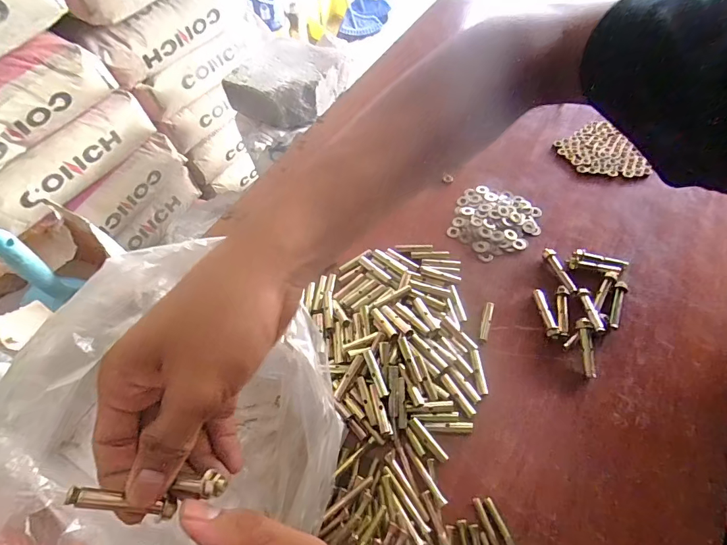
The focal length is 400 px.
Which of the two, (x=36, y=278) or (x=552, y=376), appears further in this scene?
(x=36, y=278)

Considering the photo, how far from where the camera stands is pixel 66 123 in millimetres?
765

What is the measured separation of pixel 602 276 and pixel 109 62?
0.967 m

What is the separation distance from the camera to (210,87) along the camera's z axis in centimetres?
102.7

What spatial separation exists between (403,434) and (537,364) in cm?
12.7

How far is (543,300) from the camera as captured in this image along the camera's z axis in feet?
1.150

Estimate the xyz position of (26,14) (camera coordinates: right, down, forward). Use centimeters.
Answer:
(-54.8, -41.9, 64.4)

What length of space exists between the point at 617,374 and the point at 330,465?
0.239 m

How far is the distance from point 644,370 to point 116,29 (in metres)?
1.069

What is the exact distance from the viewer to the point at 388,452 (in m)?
0.297

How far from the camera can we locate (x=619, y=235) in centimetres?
40.5

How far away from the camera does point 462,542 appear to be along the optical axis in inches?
10.36

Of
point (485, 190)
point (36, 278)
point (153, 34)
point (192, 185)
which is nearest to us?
point (485, 190)

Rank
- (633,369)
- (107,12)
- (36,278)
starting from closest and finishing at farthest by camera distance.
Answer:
1. (633,369)
2. (36,278)
3. (107,12)

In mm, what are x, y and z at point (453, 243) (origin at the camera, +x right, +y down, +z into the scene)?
(90, -29, 396)

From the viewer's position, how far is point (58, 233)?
1.813 feet

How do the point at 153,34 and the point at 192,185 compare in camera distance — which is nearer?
the point at 153,34

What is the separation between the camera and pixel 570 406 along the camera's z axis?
0.311 meters

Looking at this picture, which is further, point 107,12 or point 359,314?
point 107,12

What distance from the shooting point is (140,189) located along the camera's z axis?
3.098 feet

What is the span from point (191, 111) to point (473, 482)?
3.512ft

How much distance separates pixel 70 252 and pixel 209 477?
503 mm

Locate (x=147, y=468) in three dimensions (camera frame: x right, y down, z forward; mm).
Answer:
(-103, 93, 188)
